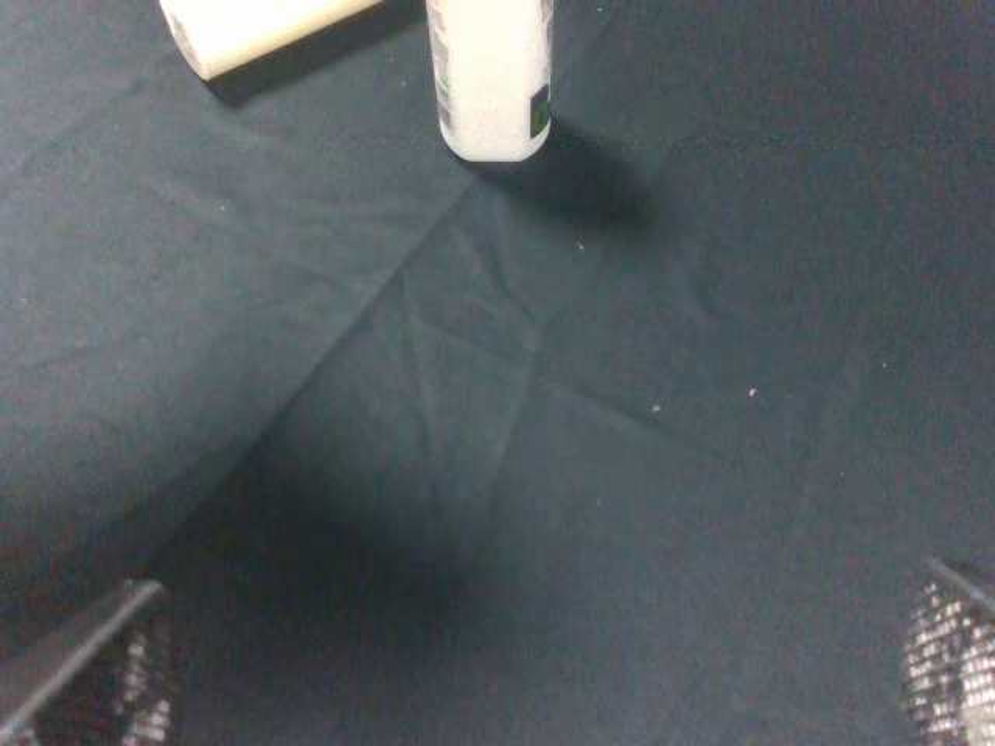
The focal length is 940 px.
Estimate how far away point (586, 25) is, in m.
0.551
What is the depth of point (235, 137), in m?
0.504
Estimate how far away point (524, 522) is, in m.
0.382
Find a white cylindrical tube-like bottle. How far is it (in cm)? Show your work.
Pixel: (492, 45)
Edges: (436, 80), (551, 80)
Apparent size = 551 − 436 = 115 px
True size ≈ 5.5 cm
Distance from the camera = focal length × true size / apparent size = 940 × 5.5 / 115 = 45.0 cm
